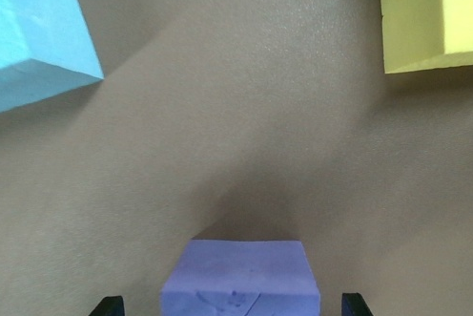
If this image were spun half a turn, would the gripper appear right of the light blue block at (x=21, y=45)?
no

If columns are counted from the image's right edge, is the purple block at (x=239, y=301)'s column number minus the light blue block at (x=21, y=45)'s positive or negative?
negative

